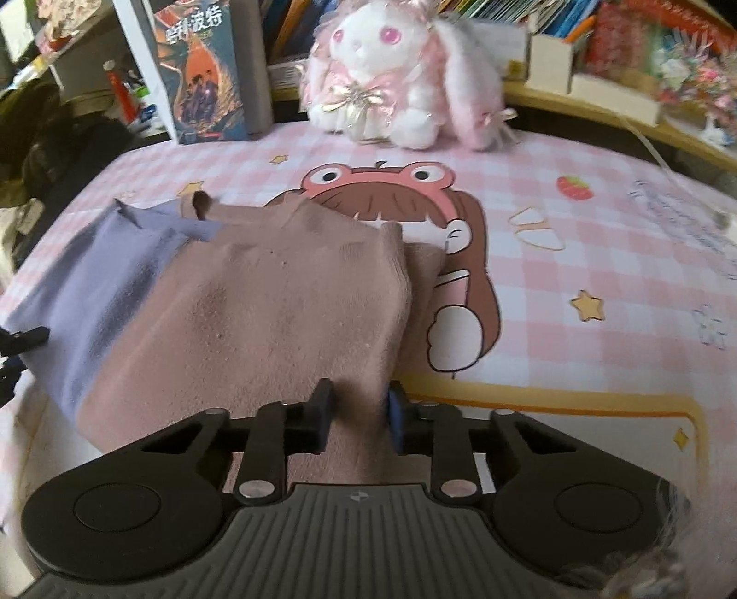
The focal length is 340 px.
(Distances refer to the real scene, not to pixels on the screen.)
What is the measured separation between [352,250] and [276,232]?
83 millimetres

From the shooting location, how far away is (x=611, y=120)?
28.0 cm

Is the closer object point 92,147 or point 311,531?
point 311,531

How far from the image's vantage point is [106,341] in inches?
7.12

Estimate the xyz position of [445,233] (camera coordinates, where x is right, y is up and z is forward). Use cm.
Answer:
(6.5, 5.4, 24.4)

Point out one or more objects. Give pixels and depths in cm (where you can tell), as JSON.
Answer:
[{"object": "pink checked table mat", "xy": [576, 258], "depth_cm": 21.3}, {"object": "upright book", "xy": [203, 88], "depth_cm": 36.1}, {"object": "white cable", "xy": [654, 152]}]

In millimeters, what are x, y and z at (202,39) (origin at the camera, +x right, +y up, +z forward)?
(-197, 342, 307)

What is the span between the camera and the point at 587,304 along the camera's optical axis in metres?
0.19

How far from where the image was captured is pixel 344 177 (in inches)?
12.06

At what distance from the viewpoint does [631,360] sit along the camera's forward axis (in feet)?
0.53

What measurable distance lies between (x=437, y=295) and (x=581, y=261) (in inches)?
4.54

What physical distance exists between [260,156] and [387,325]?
0.31 m

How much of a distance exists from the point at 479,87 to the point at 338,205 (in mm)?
176

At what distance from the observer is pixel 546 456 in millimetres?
61

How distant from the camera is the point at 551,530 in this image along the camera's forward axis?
4.2cm

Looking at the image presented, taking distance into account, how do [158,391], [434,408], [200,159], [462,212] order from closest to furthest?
[434,408] < [158,391] < [462,212] < [200,159]

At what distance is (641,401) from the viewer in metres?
0.14

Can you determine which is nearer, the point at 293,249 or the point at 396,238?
the point at 396,238
